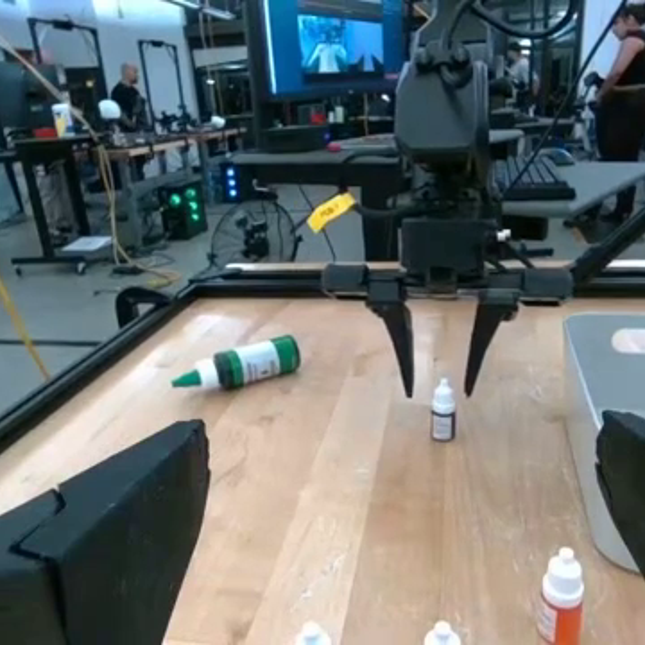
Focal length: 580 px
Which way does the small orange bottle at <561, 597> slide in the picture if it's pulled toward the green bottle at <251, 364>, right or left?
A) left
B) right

A)

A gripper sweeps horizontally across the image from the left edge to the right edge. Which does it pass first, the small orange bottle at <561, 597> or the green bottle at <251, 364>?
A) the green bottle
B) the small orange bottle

A)

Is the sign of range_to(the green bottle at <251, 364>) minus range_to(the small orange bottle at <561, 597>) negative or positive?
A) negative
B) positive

B)

